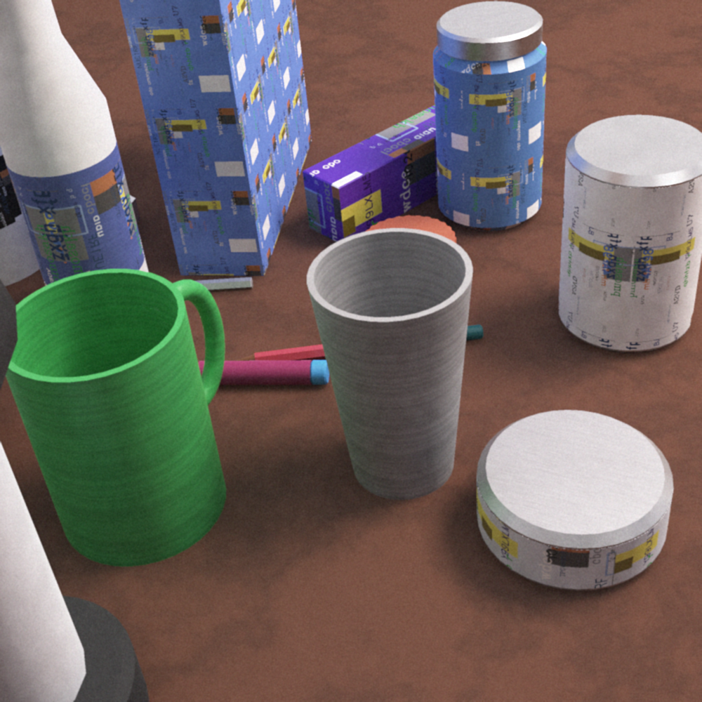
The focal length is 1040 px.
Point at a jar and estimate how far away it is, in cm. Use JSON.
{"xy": [489, 114], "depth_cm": 62.3}
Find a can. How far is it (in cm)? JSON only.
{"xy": [573, 499], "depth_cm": 44.2}
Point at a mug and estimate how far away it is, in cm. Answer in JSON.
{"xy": [126, 419], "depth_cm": 42.8}
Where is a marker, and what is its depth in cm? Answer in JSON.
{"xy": [273, 372], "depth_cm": 56.5}
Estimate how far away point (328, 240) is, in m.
0.688
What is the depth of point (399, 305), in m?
0.493
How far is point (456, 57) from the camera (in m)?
0.613
